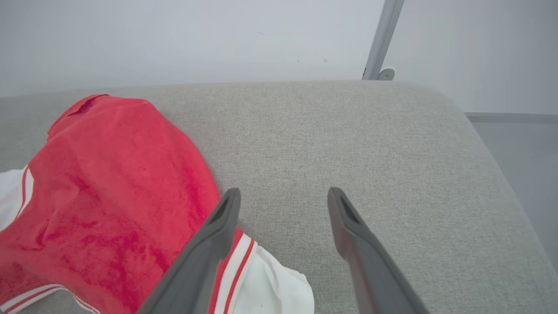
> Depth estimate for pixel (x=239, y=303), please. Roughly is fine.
It's about 7in away.
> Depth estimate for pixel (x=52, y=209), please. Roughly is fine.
It's about 9in away.
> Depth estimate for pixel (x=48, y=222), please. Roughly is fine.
It's about 8in away.
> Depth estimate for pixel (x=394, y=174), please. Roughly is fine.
It's about 11in away.
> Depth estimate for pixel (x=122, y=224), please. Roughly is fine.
It's about 9in away.
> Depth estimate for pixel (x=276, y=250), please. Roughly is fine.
It's about 9in away.
